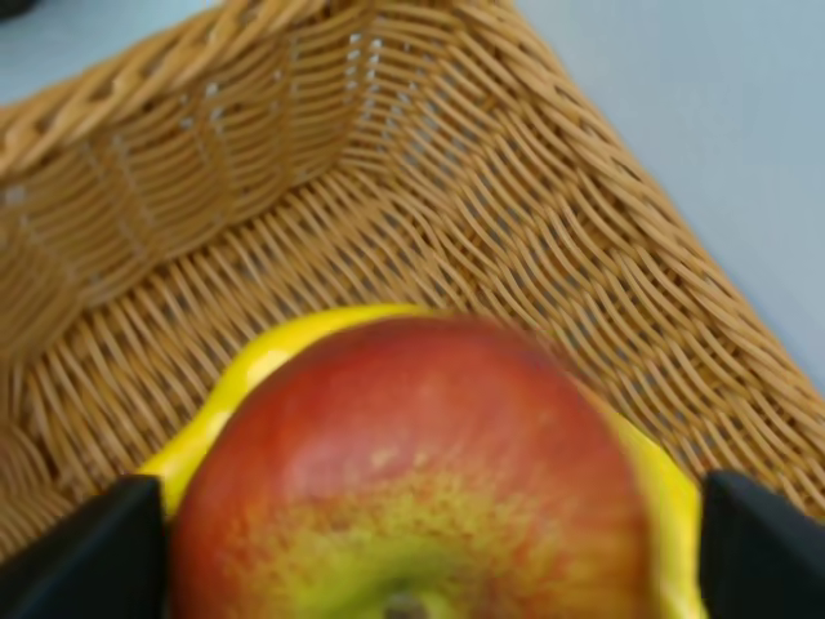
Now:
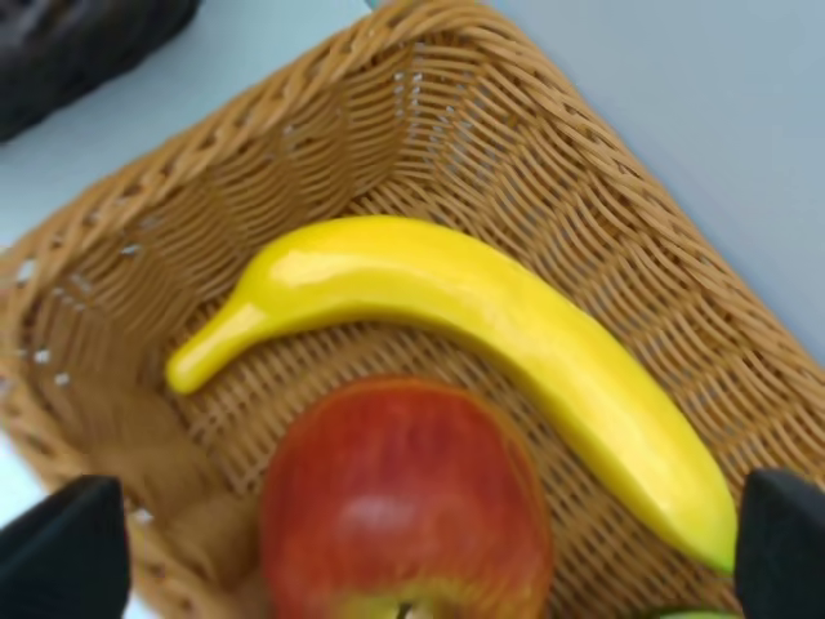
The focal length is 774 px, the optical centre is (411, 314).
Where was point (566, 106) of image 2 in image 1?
[556, 88]
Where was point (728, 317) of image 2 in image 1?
[737, 352]
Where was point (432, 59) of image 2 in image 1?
[396, 21]
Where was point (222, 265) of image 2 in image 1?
[117, 260]
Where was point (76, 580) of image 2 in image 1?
on the gripper
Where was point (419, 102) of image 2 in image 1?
[377, 74]
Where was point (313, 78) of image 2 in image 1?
[248, 24]
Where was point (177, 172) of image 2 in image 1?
[56, 129]
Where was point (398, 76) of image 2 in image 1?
[354, 38]
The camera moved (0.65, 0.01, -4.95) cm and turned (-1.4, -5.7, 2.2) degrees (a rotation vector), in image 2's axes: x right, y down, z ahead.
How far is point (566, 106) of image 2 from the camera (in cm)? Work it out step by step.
Same point in image 1: (556, 88)
Lens distortion: small
Without the rotation = (556, 88) rotated by (1.4, 5.7, -2.2) degrees = (629, 55)
Parallax in x = 629 - 566 = 63 px
Pixels from centre = 629 - 411 = 218 px
Depth = (focal length × move right - pixels from centre × move ahead) / parallax = (774 × 0.65 - 218 × (-4.95)) / 63 = (503.1 - (-1079.1)) / 63 = 1582.2 / 63 = 25.1 cm
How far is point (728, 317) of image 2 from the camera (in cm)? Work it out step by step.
Same point in image 1: (737, 352)
Lens distortion: small
Without the rotation = (737, 352) rotated by (1.4, 5.7, -2.2) degrees = (833, 320)
Parallax in x = 833 - 728 = 105 px
Pixels from centre = 833 - 411 = 422 px
Depth = (focal length × move right - pixels from centre × move ahead) / parallax = (774 × 0.65 - 422 × (-4.95)) / 105 = (503.1 - (-2088.9)) / 105 = 2592 / 105 = 24.7 cm
